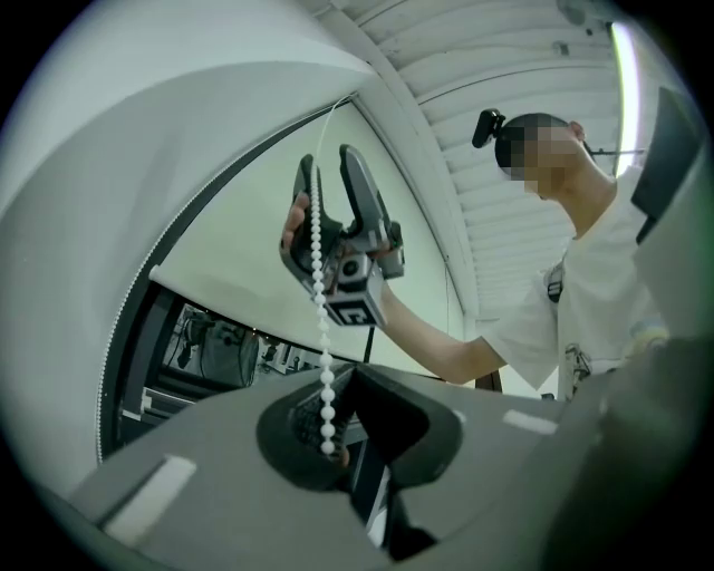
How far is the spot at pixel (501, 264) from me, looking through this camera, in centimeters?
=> About 188.4 cm.
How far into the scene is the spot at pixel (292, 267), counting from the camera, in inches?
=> It's roughly 6.1 in from the lens.
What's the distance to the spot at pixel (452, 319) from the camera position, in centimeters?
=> Maybe 160.1 cm.
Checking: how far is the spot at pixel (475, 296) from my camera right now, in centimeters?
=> Approximately 250.2 cm.
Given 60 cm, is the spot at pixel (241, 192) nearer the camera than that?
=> yes
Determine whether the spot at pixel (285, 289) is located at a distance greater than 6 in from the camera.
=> yes
